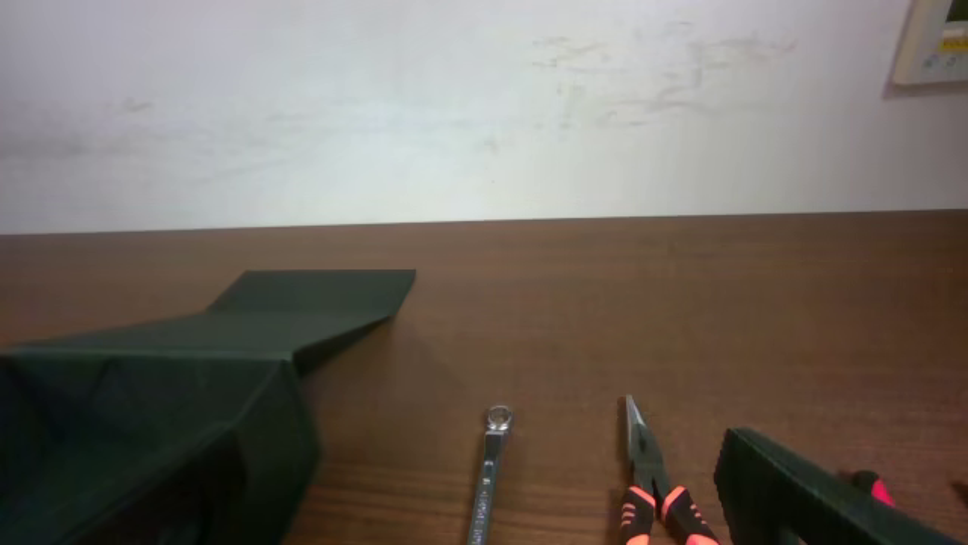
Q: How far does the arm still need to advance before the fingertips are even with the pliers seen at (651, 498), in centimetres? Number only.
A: 11.1
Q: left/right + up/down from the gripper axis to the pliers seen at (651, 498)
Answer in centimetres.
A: 8.9 to the right, 14.3 down
